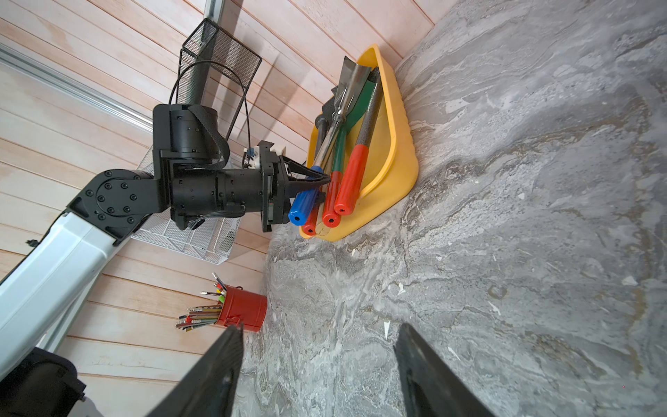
> Work out how far the surface at (354, 304) is from the camera's viewpoint. Answer in cm.
36 cm
> Depth estimate for the table at (504, 252), please. Answer in cm.
22 cm
> Compute the depth of the hoe at (340, 111) in camera coordinates. Answer in cm.
52 cm
> Estimate the distance from the camera to the surface at (585, 224). Answer in cm.
18 cm
> which of the box at (401, 145) and the surface at (562, 150) does the camera see from farther away
the box at (401, 145)
